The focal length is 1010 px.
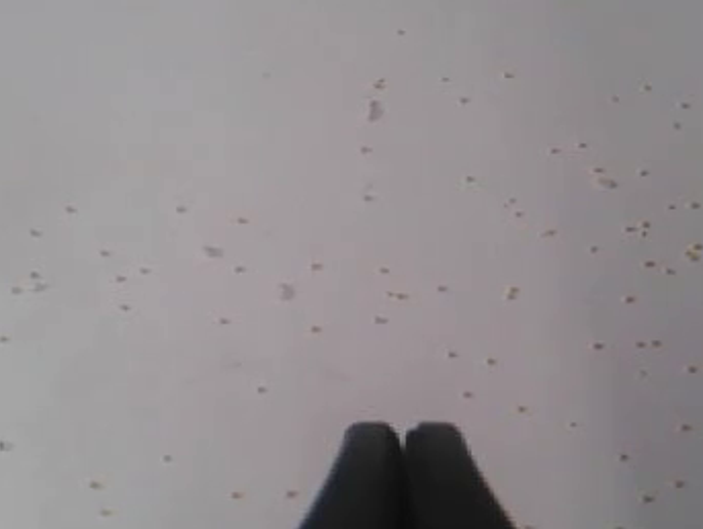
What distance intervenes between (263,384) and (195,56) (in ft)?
0.322

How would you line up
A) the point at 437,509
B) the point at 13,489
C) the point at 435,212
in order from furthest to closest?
the point at 435,212 → the point at 13,489 → the point at 437,509

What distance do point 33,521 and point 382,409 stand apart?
0.093 metres

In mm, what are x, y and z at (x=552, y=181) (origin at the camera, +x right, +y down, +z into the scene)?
(58, -24, 290)

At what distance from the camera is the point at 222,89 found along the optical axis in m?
0.293

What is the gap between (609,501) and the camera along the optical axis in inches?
10.64

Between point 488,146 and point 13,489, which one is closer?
point 13,489

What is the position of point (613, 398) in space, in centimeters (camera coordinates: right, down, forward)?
(7.2, 3.7, 27.7)

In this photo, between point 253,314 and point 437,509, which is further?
point 253,314

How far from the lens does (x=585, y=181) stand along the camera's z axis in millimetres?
291

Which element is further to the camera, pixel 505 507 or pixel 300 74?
pixel 300 74

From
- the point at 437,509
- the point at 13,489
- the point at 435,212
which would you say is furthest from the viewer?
the point at 435,212

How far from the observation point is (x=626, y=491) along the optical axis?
271mm

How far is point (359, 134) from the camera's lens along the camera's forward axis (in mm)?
291

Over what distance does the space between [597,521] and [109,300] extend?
0.471 feet

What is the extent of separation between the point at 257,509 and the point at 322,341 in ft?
0.154

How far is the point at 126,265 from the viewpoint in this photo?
0.919ft

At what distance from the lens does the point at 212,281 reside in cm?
28.0

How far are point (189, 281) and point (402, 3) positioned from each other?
105 mm

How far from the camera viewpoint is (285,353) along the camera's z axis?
0.276 metres

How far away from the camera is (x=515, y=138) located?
0.961 ft

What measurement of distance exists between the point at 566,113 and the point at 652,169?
0.030 meters

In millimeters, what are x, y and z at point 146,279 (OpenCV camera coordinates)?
(-56, 4, 279)
